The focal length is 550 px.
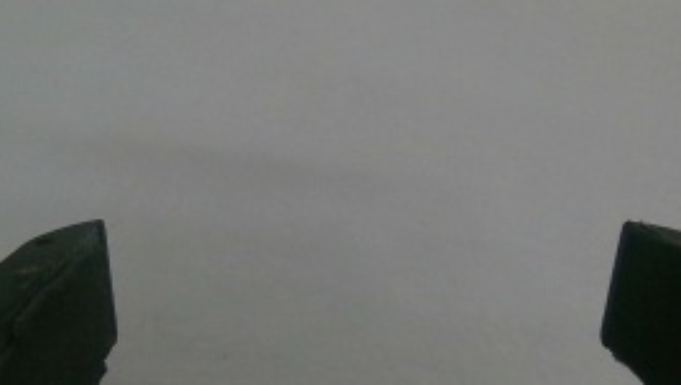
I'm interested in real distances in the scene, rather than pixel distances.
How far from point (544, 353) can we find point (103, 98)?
0.478 ft

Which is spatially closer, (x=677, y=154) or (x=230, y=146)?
(x=230, y=146)

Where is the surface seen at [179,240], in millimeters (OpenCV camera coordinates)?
(-42, 13, 141)

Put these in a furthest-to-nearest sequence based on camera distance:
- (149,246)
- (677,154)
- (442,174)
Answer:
(677,154)
(442,174)
(149,246)

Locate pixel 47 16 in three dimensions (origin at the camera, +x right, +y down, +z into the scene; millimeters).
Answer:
(-96, -58, 178)

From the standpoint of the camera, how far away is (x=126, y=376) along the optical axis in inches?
4.58

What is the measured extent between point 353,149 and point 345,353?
0.225ft

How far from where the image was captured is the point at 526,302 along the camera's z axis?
15.8 cm

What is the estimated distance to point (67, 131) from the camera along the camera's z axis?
153 mm

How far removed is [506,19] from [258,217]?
0.520ft

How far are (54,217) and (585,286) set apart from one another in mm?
150

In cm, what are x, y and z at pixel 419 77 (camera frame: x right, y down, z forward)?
(2.8, -4.2, 20.8)

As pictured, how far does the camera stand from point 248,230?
14.8cm

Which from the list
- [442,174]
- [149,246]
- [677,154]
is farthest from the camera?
[677,154]

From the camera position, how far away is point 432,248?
0.528ft

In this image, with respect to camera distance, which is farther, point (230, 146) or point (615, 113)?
point (615, 113)

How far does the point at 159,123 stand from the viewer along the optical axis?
0.535 ft

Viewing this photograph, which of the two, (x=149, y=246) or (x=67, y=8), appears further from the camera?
(x=67, y=8)

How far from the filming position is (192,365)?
0.122 meters

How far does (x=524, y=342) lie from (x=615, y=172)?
0.290ft

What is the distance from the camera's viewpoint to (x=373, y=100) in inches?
7.63

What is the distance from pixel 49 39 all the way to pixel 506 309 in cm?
16.1

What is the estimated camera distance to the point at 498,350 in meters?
0.146
